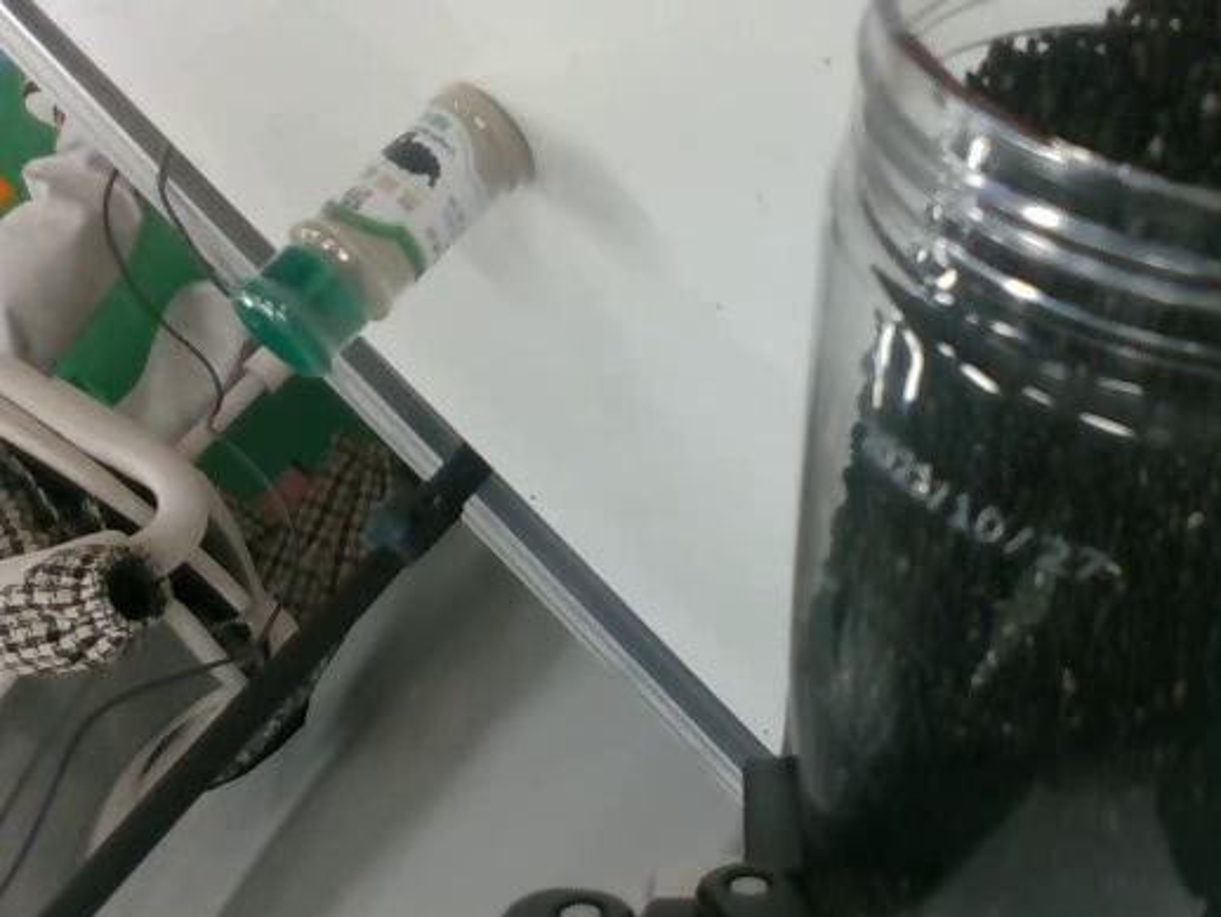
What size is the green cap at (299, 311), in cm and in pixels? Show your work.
Physical size: about 3.3 cm
Edge pixels: (266, 345), (339, 272)
Size in the image = sqrt((339 - 266)^2 + (345 - 272)^2) = 103 px
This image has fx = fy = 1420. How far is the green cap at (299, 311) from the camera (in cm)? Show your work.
Depth = focal length * physical size / size in the image = 1420 * 3.3 / 103 = 45.5 cm
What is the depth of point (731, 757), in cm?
105.1
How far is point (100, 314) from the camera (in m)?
1.965
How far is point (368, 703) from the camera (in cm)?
205.2
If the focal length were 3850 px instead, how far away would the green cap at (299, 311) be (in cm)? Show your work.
Depth = focal length * physical size / size in the image = 3850 * 3.3 / 103 = 123.3 cm
